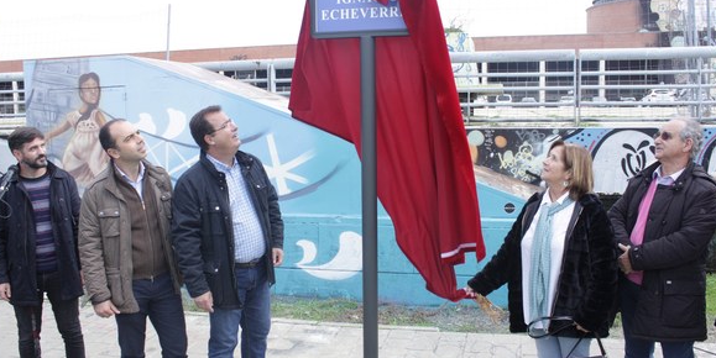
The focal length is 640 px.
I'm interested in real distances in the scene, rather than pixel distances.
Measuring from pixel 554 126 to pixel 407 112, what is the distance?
511 centimetres

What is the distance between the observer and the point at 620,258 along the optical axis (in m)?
3.45

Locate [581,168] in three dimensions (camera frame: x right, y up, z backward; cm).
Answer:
(111, 5, -320)

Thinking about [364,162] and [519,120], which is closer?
[364,162]

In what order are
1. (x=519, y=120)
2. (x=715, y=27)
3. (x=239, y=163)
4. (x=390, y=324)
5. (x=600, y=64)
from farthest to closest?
(x=715, y=27), (x=600, y=64), (x=519, y=120), (x=390, y=324), (x=239, y=163)

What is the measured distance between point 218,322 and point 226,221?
561 millimetres

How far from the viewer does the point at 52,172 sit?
4057 millimetres

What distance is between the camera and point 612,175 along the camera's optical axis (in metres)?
6.82

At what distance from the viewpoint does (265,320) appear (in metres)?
3.71

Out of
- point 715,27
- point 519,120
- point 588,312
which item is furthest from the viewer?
point 715,27

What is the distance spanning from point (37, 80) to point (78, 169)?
125 cm

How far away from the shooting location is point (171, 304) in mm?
3591

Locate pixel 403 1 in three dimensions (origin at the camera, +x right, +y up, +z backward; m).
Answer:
(0.15, 0.58, -2.08)

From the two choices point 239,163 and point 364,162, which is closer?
point 364,162

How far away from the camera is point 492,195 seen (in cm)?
634

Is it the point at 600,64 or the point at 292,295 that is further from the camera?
the point at 600,64

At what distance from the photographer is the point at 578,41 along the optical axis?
107 feet

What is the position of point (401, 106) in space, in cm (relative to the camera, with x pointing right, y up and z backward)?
(16, 27, -235)

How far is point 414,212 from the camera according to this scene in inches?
96.6

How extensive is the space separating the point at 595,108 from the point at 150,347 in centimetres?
566

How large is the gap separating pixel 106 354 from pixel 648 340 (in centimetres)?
396

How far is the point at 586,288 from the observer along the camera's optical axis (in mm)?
3100

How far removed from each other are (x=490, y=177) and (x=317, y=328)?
247cm
